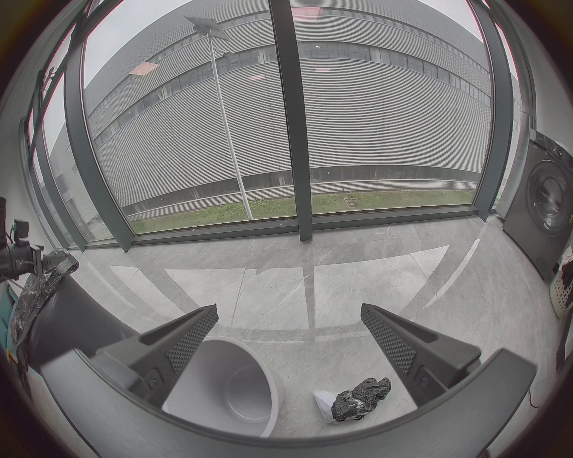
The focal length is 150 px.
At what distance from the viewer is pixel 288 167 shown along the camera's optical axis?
73.9cm

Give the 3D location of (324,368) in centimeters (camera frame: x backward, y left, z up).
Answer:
(-34.8, -11.3, -40.3)

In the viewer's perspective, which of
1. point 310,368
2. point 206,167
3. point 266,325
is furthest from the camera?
point 206,167

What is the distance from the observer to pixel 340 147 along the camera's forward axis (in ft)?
2.108

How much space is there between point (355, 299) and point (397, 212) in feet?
2.099

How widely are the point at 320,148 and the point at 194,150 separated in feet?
2.056

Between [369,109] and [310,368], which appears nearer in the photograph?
[310,368]

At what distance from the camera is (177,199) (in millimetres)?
832

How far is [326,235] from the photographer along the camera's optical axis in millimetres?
824

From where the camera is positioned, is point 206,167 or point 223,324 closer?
point 223,324

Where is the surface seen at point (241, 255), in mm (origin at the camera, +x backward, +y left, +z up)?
(-781, 231, -136)

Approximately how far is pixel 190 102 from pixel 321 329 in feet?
3.525

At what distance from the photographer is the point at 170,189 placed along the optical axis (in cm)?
79.0

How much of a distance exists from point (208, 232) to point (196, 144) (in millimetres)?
516

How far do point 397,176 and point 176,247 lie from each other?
4.688ft

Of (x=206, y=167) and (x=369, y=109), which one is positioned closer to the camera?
(x=369, y=109)

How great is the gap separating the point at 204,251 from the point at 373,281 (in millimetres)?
882

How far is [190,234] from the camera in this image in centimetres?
92.3

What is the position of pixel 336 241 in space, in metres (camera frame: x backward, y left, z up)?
(-0.773, -0.262, -0.059)

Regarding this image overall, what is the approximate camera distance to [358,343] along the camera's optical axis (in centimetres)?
38.7

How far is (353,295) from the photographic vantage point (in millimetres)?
525

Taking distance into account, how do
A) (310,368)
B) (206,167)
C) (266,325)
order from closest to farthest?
(310,368), (266,325), (206,167)

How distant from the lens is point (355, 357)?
35.6 cm
